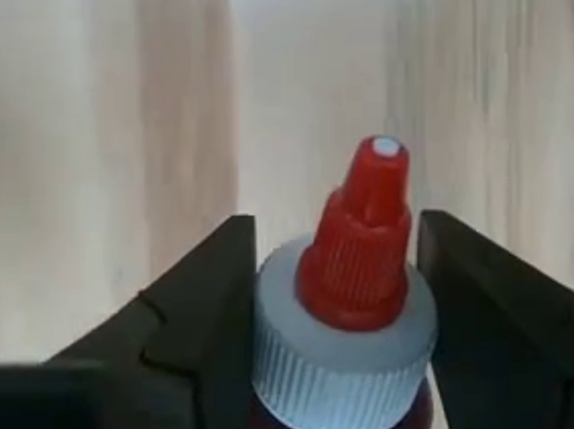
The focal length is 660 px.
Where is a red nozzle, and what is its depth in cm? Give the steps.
Pixel: (367, 212)
Opposite edges: (318, 227), (407, 238)
Size in the image = sqrt((407 - 318)^2 + (238 - 227)^2) = 90 px
True size ≈ 1.1 cm
Depth = focal length * true size / size in the image = 660 * 1.1 / 90 = 8.1 cm
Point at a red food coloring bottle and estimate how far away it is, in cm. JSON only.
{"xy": [338, 340], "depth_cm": 8.5}
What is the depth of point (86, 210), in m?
0.210
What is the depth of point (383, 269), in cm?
8.3
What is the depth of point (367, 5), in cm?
17.9
